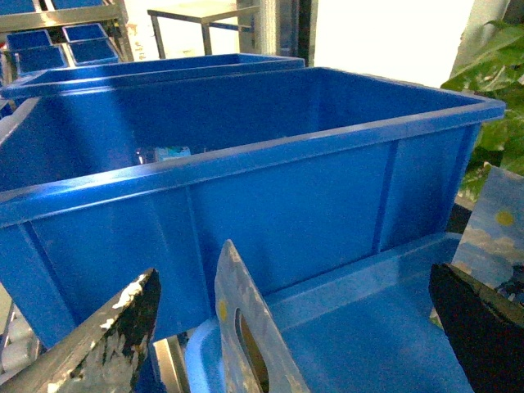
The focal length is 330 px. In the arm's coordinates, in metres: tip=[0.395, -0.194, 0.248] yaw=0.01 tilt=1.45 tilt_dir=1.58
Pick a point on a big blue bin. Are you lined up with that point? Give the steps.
Big blue bin: pixel (322, 168)
Where the gripper would land, going straight down: (292, 356)
Gap right in the picture ≈ 0.037 m
Gap up in the picture ≈ 0.171 m
Picture right, in the arm's axes = (cos(yaw), sin(yaw)) = (cos(0.01), sin(0.01)) = (1.000, 0.010)
Picture up, in the arm's axes = (-sin(yaw), cos(yaw)) = (-0.010, 1.000)
Move = gap right × picture right + gap up × picture up = 0.037 × (1.000, 0.010) + 0.171 × (-0.010, 1.000) = (0.035, 0.171) m
New position = tip + move = (0.395, -0.194) + (0.035, 0.171) = (0.430, -0.023) m
Length of the move = √(0.035² + 0.171²) = 0.175 m
Lined up (within 0.02 m)? 0.175 ≥ 0.02, so no
